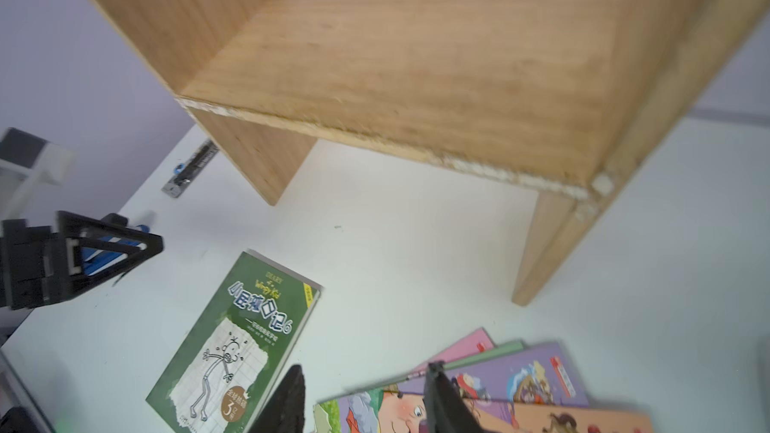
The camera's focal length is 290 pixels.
Holding the gripper still, which way must the green cartoon book located at (209, 393) be shifted, left or right as the camera sees it, to end up at the gripper? -> right
If the green cartoon book located at (209, 393) and the purple book located at (535, 375) were packed into a tray keeping their left-to-right order from the photo, which end would the green cartoon book located at (209, 393) go in, left or right? -> left
